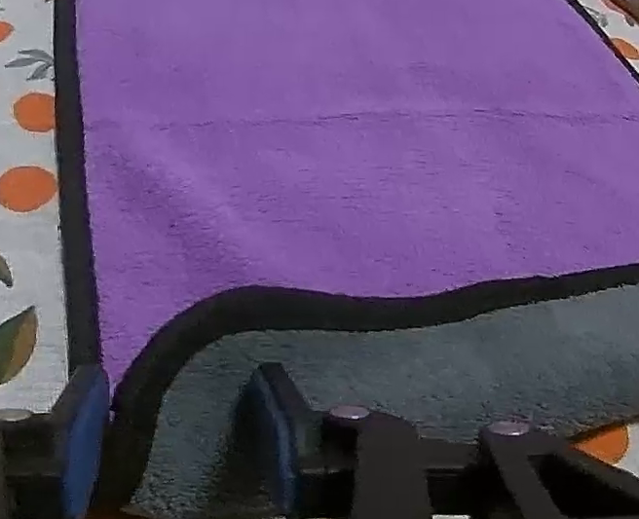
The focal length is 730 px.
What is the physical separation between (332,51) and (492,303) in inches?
5.73

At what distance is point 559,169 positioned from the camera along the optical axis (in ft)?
0.94

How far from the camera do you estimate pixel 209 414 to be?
5.87 inches

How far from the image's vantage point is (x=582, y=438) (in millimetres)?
207

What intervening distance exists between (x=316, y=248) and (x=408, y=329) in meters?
0.05

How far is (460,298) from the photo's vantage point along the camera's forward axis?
20.3 cm

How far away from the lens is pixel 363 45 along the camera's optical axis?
31.2cm

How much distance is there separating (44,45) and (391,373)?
197 mm

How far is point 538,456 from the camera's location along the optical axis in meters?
0.09

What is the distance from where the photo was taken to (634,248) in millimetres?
266

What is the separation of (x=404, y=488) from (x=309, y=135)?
192 mm

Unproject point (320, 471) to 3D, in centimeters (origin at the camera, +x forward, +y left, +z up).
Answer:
(10.0, -0.1, -3.0)

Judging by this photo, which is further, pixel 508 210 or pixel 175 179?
pixel 508 210

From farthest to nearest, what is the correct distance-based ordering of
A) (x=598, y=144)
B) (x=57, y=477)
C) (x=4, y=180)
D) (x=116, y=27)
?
(x=598, y=144) > (x=116, y=27) > (x=4, y=180) > (x=57, y=477)

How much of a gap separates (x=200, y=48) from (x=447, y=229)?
124 mm

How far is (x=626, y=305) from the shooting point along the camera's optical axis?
22.5 cm

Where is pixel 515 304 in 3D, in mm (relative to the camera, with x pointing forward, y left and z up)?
(212, -59, -14)

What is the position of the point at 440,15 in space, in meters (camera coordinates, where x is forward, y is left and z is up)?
(0.347, -0.064, 0.120)

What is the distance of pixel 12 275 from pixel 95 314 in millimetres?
30

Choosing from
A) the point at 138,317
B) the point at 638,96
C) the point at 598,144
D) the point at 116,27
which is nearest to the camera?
the point at 138,317

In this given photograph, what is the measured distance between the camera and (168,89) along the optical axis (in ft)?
0.86

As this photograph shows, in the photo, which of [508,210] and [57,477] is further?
[508,210]

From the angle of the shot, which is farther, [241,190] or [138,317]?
[241,190]
